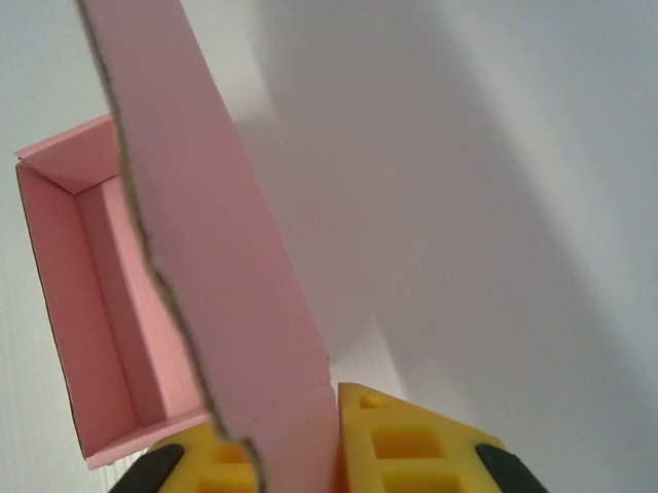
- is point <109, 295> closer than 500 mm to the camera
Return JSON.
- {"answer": true}
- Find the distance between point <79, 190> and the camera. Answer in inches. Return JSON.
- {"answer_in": 8.9}
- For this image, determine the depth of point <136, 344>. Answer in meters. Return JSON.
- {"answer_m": 0.207}
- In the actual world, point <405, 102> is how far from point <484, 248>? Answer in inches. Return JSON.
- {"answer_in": 3.8}
